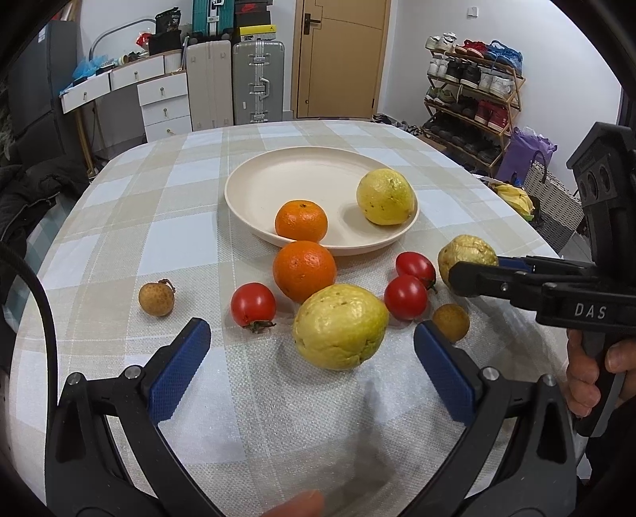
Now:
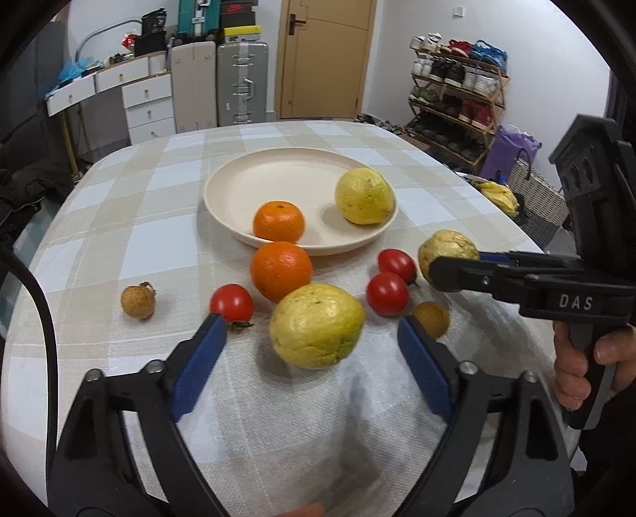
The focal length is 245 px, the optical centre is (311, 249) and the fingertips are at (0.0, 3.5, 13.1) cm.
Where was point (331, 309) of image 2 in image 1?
[357, 310]
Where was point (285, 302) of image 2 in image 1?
[310, 302]
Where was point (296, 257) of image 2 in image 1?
[320, 257]
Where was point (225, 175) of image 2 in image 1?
[245, 173]
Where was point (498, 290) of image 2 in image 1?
[516, 297]
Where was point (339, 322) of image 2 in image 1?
[365, 323]
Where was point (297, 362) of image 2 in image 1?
[320, 363]
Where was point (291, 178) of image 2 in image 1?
[312, 177]
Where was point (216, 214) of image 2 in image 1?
[238, 211]
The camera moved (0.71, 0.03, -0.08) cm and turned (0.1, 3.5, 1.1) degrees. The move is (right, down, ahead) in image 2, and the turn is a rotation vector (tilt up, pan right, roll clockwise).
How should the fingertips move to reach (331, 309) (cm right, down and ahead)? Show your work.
Same point in image 1: (357, 310)
Lens distortion: too large to triangulate
Estimated depth ≈ 13.7 cm
Right of the camera = (x - centre x) * depth / focal length = (331 - 311) * 13.7 / 245 = 1.1 cm
Down from the camera = (y - centre y) * depth / focal length = (309 - 249) * 13.7 / 245 = 3.4 cm
From the fingertips = (right, down, depth) - fingertips = (1.1, 3.4, 13.7) - (0.0, 3.5, 13.1) = (1.1, -0.1, 0.6) cm
Between the fingers? maybe
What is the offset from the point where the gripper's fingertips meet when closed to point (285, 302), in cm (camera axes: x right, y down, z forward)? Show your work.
Same point in image 1: (310, 302)
Lens distortion: too large to triangulate
Estimated depth ≈ 14.5 cm
Right of the camera = (x - centre x) * depth / focal length = (285 - 311) * 14.5 / 245 = -1.5 cm
Down from the camera = (y - centre y) * depth / focal length = (302 - 249) * 14.5 / 245 = 3.1 cm
From the fingertips = (right, down, depth) - fingertips = (-1.5, 3.1, 14.5) - (0.0, 3.5, 13.1) = (-1.5, -0.4, 1.4) cm
Between the fingers? maybe
